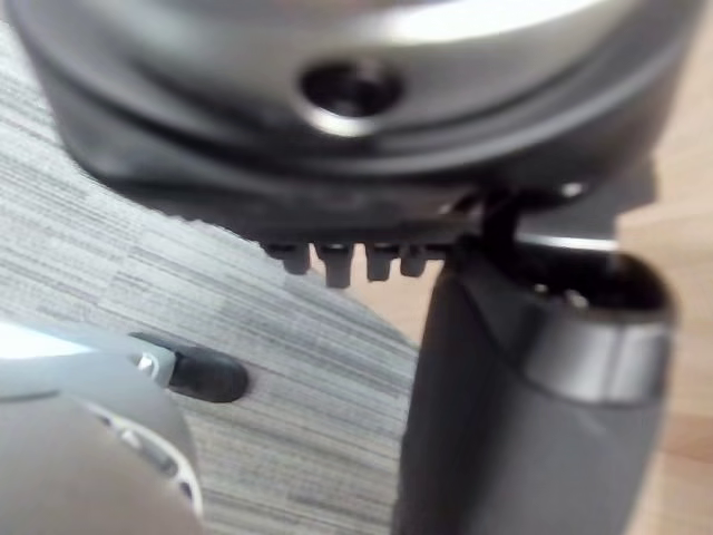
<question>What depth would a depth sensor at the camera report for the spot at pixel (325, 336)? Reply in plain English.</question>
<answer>The range from the camera to the spot at pixel (325, 336) is 58.2 centimetres.</answer>
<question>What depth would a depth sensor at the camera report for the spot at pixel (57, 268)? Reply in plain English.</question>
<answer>From where the picture was taken, the spot at pixel (57, 268) is about 46.2 centimetres away.</answer>
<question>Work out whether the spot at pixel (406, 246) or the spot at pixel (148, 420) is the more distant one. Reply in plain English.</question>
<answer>Of the spot at pixel (406, 246) and the spot at pixel (148, 420), the one farther from the camera is the spot at pixel (148, 420).</answer>
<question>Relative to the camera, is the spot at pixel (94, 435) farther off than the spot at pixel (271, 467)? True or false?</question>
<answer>False.</answer>
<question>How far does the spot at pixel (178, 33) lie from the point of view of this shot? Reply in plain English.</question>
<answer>The distance from the camera to the spot at pixel (178, 33) comes out to 3.8 centimetres.</answer>
